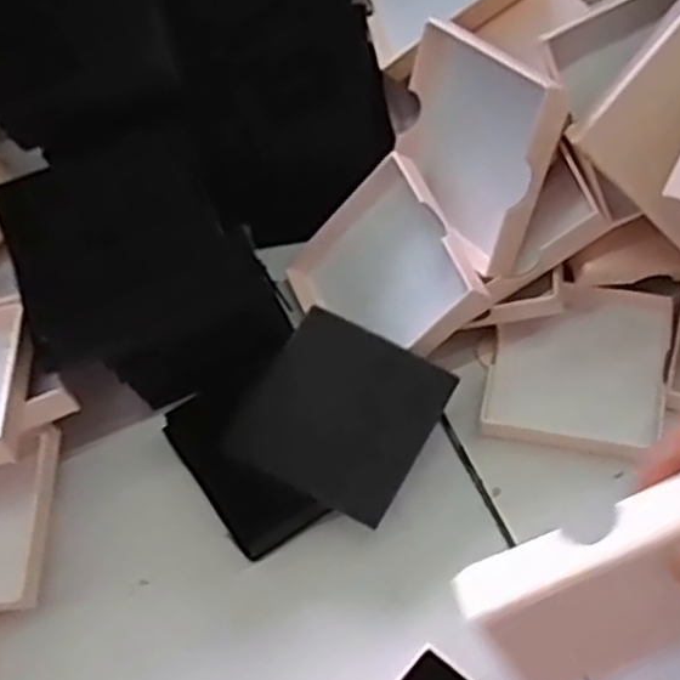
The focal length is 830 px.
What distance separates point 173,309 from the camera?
0.357m

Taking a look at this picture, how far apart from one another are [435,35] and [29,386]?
8.48 inches

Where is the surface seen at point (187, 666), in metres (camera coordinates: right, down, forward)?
(-0.059, 0.130, 0.331)

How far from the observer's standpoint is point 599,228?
13.41 inches

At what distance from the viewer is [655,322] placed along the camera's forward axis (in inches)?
14.72

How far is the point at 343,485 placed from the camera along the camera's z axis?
327 mm

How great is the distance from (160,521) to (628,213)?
0.233m

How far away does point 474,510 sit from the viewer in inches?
13.77

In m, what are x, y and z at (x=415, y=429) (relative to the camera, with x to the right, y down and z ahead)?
(0.032, 0.038, 0.341)

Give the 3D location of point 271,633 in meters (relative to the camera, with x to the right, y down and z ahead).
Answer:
(-0.027, 0.119, 0.335)

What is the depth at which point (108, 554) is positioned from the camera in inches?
14.10

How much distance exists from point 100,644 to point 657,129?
296 mm

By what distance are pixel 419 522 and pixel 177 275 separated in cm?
14.1

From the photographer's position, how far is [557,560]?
0.203 meters

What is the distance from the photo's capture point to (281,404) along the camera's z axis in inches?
13.36

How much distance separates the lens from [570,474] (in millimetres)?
344

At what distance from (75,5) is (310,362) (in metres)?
0.202
